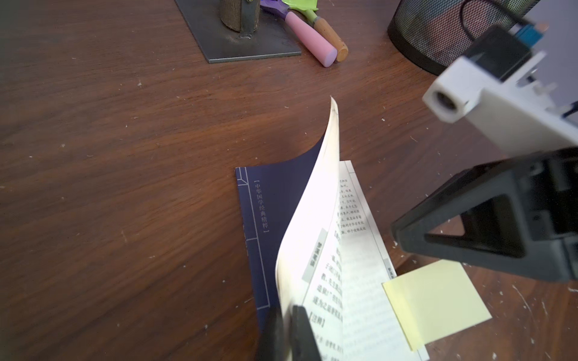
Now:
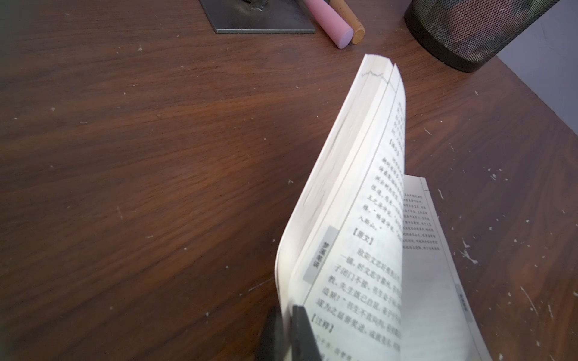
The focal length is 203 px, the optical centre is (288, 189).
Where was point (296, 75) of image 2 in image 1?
[284, 95]
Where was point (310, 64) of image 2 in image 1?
[298, 84]
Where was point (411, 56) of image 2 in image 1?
[395, 68]
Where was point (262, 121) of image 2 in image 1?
[254, 141]
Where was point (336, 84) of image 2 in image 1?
[323, 101]
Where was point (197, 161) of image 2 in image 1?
[193, 183]
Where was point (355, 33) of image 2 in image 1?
[339, 52]
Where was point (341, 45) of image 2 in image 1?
[327, 64]
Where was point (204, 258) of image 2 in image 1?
[202, 274]
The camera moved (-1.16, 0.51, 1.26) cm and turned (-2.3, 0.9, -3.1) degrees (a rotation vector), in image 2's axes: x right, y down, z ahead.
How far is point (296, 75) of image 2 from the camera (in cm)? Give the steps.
Same point in image 1: (284, 95)
Lens distortion: small, but non-square pixels can throw off triangulation
Estimated depth ≈ 23.9 cm
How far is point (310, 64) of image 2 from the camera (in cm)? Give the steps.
Same point in image 1: (298, 84)
Lens distortion: small, but non-square pixels can throw off triangulation
Estimated depth ≈ 25.4 cm
